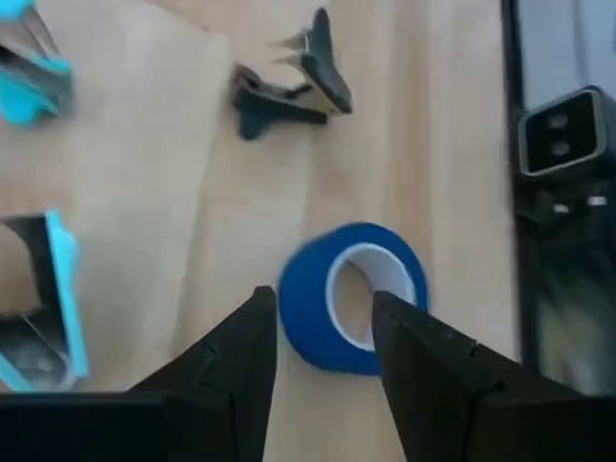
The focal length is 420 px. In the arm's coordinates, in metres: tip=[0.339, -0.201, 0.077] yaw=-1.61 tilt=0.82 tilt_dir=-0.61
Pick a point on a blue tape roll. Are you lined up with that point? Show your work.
Blue tape roll: pixel (353, 298)
Going straight down, the gripper lands at: (210, 333)
Offset right in the image ≈ 0.078 m
Offset up in the image ≈ 0.022 m
Image right, in the arm's axes = (cos(yaw), sin(yaw)) = (cos(-1.61), sin(-1.61)) = (-0.039, -0.999)
Image up, in the arm's axes = (-sin(yaw), cos(yaw)) = (0.999, -0.039)
Move = offset right × image right + offset up × image up = 0.078 × (-0.039, -0.999) + 0.022 × (0.999, -0.039) = (0.019, -0.079) m
New position = tip + move = (0.339, -0.201) + (0.019, -0.079) = (0.358, -0.280) m
Distance to move = √(0.019² + (-0.079)²) = 0.081 m
Lined up (within 0.02 m)? 0.081 ≥ 0.02, so no
